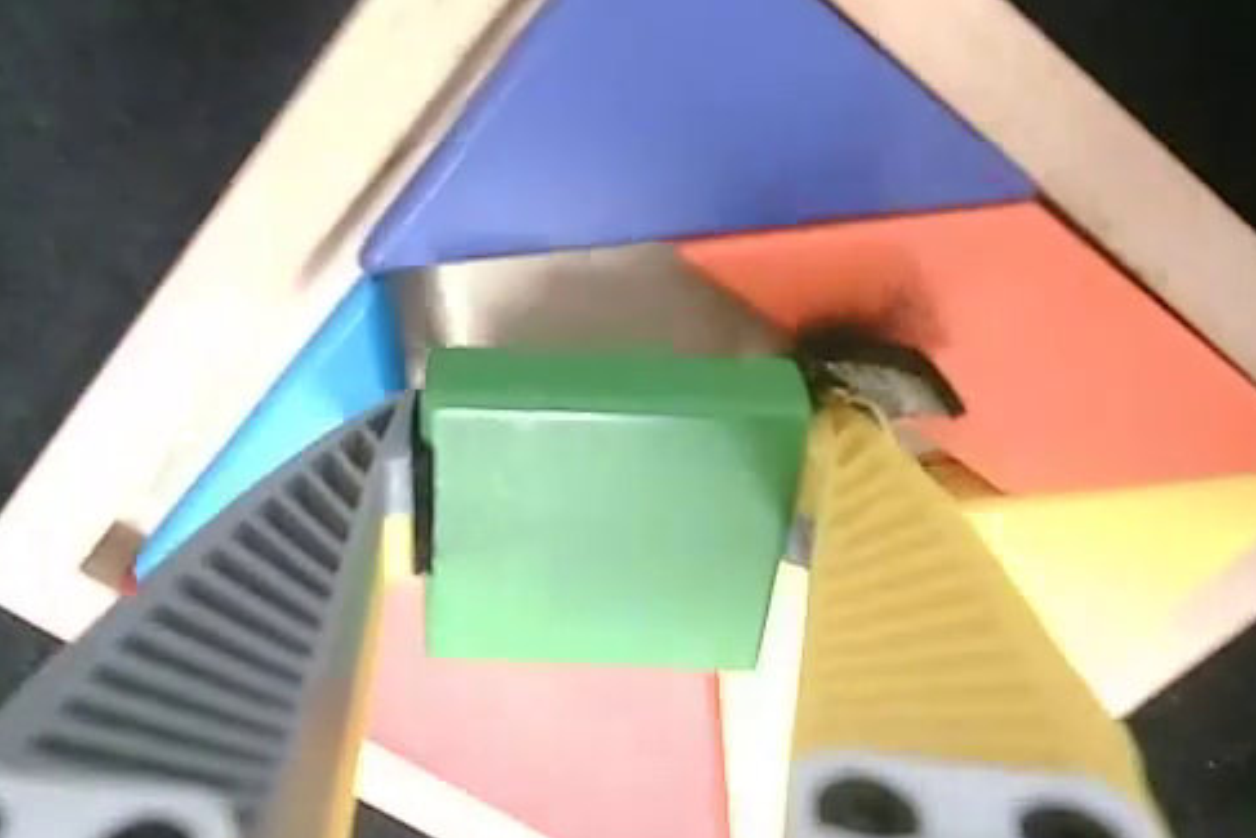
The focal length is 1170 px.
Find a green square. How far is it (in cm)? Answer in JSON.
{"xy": [615, 491], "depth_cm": 11.0}
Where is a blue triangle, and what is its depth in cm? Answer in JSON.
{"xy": [684, 96], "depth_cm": 10.6}
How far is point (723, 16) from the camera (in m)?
0.10
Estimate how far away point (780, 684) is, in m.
0.14
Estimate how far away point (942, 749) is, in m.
0.08
